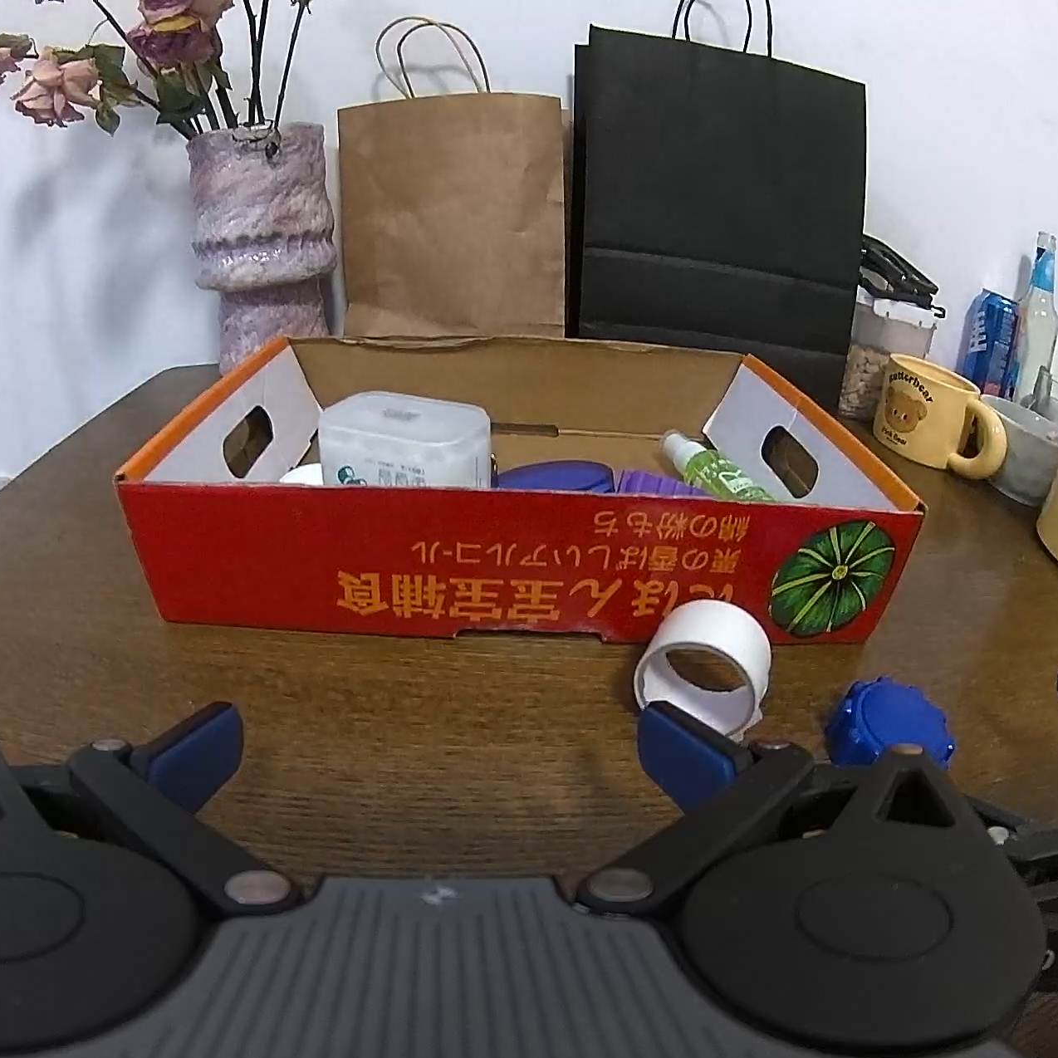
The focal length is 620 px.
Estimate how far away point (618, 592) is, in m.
0.23
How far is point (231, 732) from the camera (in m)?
0.13
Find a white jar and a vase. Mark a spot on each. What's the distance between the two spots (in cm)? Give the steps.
White jar: at (374, 440), depth ≈ 22.3 cm
Vase: at (263, 245), depth ≈ 46.8 cm
Offset in the image plane ≈ 25.6 cm
Depth offset = 46.8 − 22.3 = 24.5 cm
Straight-line distance = √(offset in the image plane² + depth offset²) = √(25.6² + 24.5²) = 35.4 cm
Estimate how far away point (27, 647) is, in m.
0.24
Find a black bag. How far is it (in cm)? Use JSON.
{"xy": [720, 166], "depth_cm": 39.9}
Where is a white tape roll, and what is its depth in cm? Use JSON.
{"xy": [716, 628], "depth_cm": 18.7}
